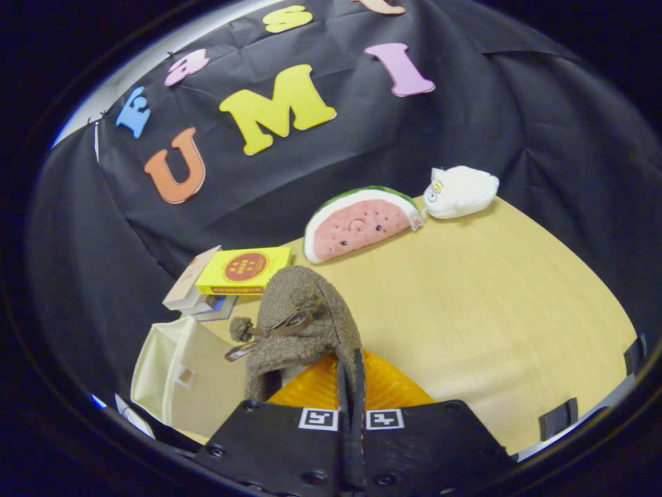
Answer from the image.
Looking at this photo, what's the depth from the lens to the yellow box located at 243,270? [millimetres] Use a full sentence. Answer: From the viewpoint of this photo, the yellow box located at 243,270 is 578 mm away.
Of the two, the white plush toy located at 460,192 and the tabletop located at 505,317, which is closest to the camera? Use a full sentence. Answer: Between the white plush toy located at 460,192 and the tabletop located at 505,317, the one that comes first in depth is the tabletop.
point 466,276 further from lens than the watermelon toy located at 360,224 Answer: no
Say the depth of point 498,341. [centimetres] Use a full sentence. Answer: In this image, the depth of point 498,341 is roughly 22.6 cm.
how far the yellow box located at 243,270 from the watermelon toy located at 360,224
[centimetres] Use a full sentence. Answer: The Euclidean distance from the yellow box located at 243,270 to the watermelon toy located at 360,224 measures 34.4 cm.
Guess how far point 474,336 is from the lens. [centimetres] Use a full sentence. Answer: Looking through the camera, point 474,336 is about 25.6 cm away.
